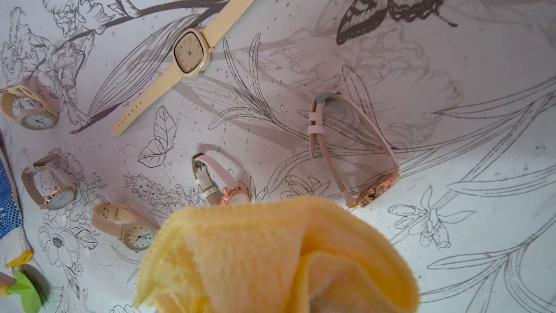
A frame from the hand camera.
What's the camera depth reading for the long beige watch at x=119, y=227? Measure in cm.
23.6 centimetres

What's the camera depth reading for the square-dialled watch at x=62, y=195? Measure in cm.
28.9 centimetres

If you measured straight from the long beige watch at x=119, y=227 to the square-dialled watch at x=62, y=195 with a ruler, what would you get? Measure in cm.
11.8 centimetres

